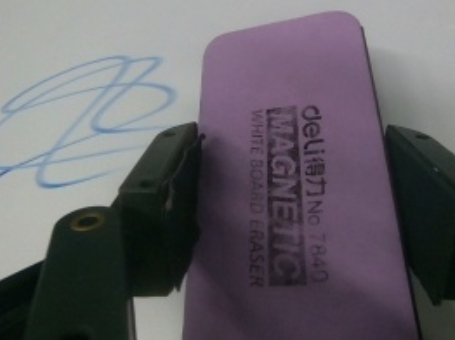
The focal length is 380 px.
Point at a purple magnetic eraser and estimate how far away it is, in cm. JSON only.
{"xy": [297, 276], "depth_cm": 7.5}
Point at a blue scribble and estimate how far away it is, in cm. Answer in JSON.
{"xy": [79, 89], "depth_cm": 17.3}
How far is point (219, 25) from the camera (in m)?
0.17
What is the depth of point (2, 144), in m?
0.17
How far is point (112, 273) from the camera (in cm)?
5.4
